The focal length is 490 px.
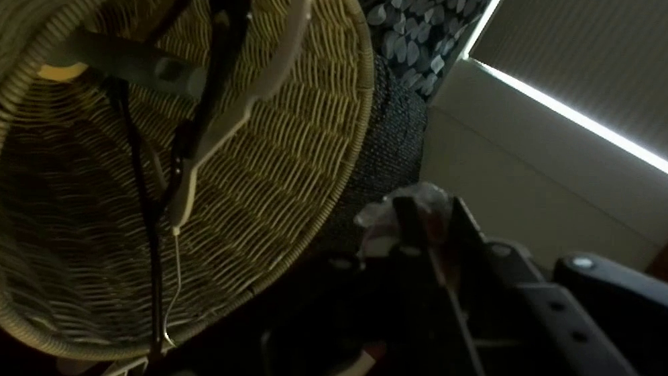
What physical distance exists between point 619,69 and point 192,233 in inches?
45.38

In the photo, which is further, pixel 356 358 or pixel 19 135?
pixel 19 135

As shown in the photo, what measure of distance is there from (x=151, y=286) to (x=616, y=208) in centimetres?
124.1

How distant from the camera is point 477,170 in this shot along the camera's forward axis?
1.433 m

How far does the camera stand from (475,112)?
139.5 cm

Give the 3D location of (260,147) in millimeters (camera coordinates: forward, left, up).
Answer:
(449, 67, 37)

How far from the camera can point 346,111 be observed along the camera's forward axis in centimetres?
40.2

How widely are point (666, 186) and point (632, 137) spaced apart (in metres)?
0.143

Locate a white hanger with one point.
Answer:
(288,45)

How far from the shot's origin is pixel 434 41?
1.142 m

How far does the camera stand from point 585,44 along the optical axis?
3.959 ft

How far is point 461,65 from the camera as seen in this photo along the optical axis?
1.381 meters

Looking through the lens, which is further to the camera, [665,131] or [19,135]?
[665,131]

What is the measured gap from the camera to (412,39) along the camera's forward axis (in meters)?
1.044

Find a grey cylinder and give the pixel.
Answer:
[131,64]

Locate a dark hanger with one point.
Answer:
(227, 29)

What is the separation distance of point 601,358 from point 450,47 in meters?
1.252

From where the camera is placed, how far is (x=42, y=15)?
0.613 feet

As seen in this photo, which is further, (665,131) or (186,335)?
(665,131)

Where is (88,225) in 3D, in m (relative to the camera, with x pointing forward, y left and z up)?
(0.397, 0.198, -0.030)
